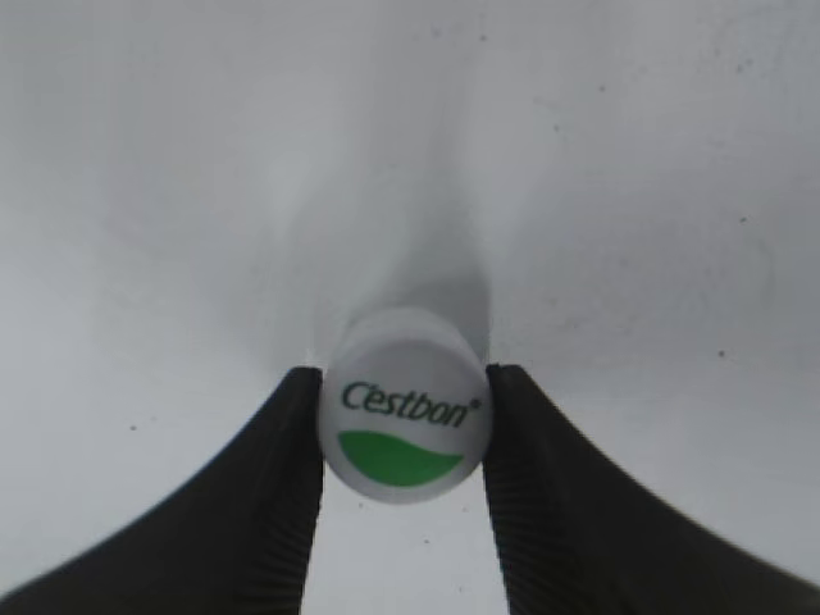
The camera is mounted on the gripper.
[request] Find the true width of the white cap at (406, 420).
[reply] 29 millimeters
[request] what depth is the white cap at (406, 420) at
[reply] 104 millimeters
